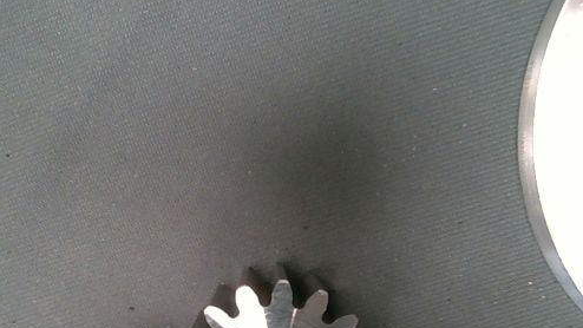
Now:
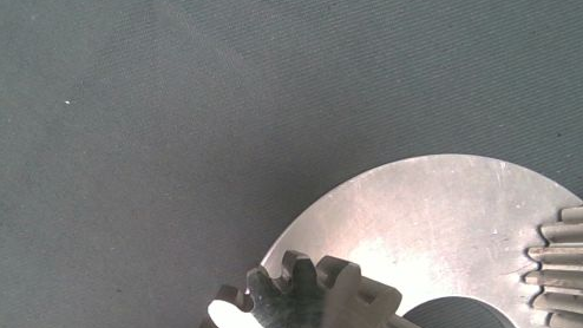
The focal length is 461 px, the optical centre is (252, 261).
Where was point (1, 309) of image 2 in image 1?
[250, 5]
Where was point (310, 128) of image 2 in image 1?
out of view
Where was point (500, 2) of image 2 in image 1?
out of view
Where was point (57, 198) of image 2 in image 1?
out of view
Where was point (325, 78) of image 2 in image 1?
out of view
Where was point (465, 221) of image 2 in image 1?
out of view
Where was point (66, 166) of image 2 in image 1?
out of view
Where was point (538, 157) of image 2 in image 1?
out of view
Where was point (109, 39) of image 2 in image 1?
out of view
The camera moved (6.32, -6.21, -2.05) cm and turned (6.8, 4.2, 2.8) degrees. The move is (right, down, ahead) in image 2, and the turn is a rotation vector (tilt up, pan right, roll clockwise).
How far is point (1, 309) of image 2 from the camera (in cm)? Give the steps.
Same point in image 1: (250, 5)
Lens distortion: small
Corrected for the turn = (250, 5) rotated by (-6.8, -4.2, -2.8) degrees = (207, 73)
Shift in y = 73 - 309 = -236 px
Pixels from centre = 73 - 261 = -188 px
Depth = (focal length * move down - pixels from centre * move ahead) / shift = (461 * (-6.21) - (-188) * (-2.05)) / (-236) = (-2862.81 - 385.4) / (-236) = -3248.21 / (-236) = 13.8 cm
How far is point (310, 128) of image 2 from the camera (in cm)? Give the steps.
Same point in image 1: out of view, so can't triangulate
Depth ~ 14.1 cm
